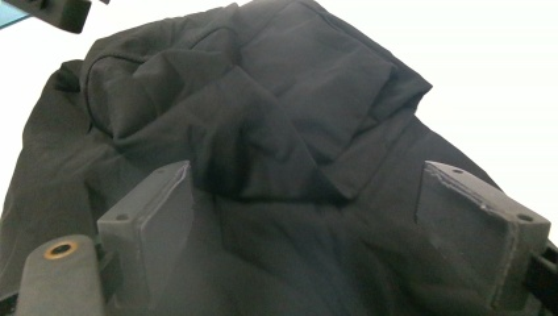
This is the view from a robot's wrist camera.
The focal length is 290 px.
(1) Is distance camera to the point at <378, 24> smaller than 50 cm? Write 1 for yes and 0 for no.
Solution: 1
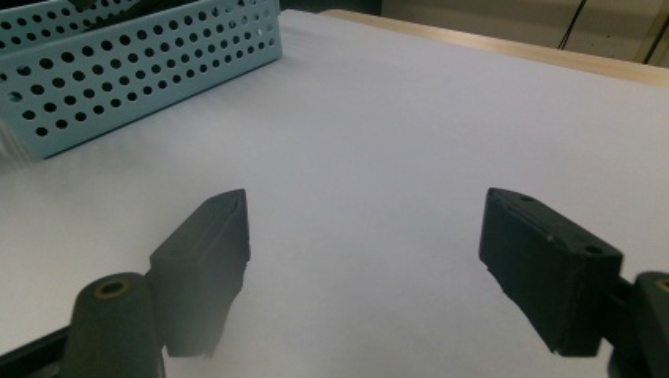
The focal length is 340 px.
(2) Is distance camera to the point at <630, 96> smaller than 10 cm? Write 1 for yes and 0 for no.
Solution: 0
